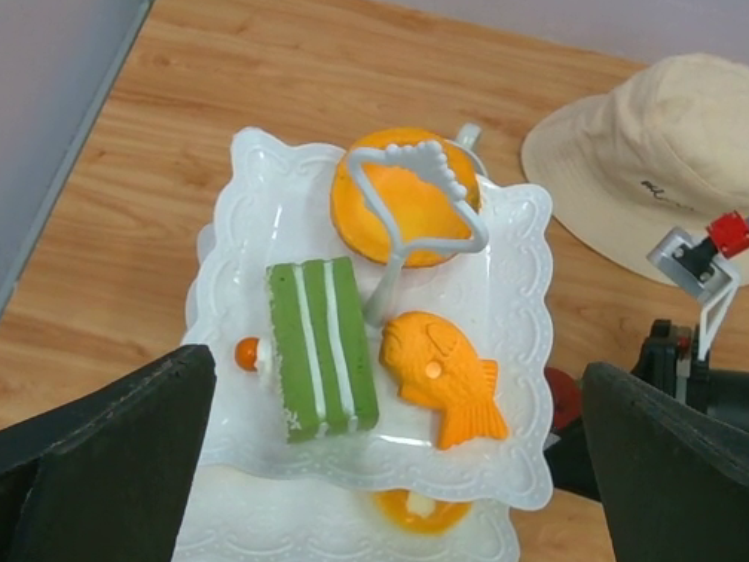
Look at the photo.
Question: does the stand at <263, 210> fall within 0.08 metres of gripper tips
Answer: Nope.

